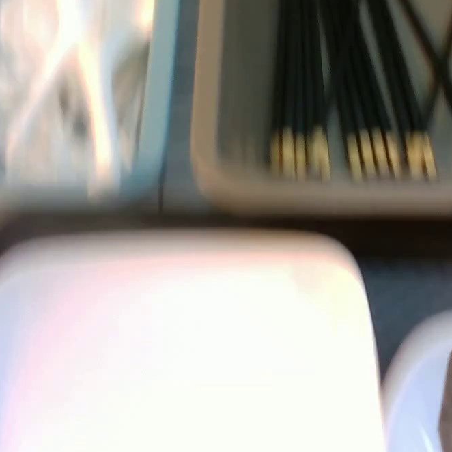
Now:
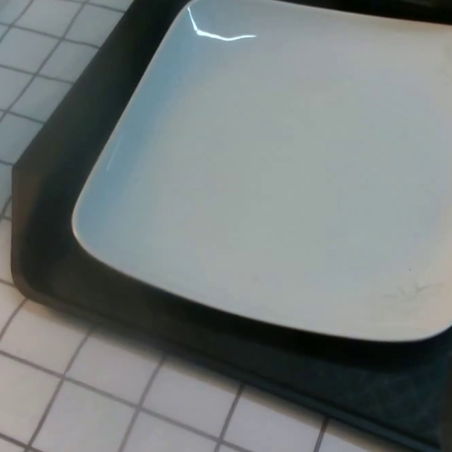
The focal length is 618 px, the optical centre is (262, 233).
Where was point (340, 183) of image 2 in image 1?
out of view
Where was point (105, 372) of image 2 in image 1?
out of view
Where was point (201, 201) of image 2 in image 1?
out of view
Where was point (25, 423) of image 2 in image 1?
out of view
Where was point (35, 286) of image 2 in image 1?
out of view
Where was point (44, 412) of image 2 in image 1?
out of view
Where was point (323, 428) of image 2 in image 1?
out of view
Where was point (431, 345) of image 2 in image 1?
out of view
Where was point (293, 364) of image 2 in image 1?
out of view
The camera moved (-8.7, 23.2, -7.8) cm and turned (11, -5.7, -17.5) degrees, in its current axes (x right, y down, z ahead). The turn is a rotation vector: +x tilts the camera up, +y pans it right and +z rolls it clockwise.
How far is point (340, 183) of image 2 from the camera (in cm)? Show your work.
In image 1: out of view, so can't triangulate
Depth ~ 40.5 cm
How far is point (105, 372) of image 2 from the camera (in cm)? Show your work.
In image 1: out of view, so can't triangulate
Depth ~ 35.7 cm
